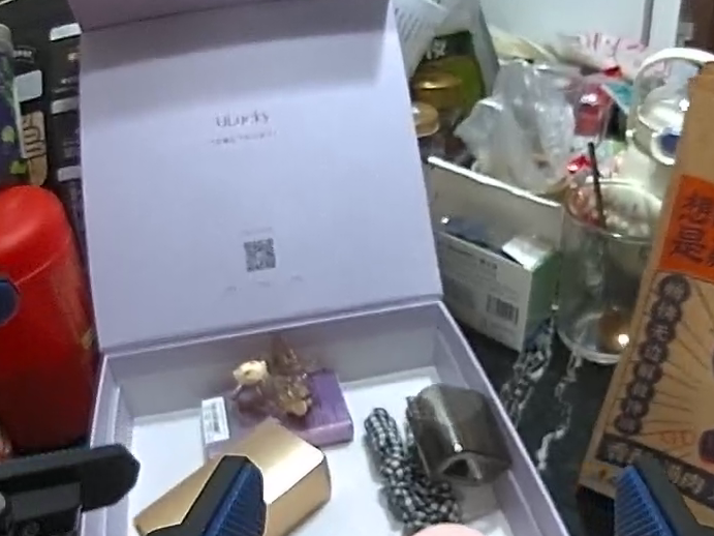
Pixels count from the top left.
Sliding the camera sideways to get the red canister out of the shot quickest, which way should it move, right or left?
right
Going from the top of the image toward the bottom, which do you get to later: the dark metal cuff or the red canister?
the dark metal cuff
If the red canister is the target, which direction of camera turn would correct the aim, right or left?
left
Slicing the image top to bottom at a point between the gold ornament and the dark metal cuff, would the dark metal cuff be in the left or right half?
right
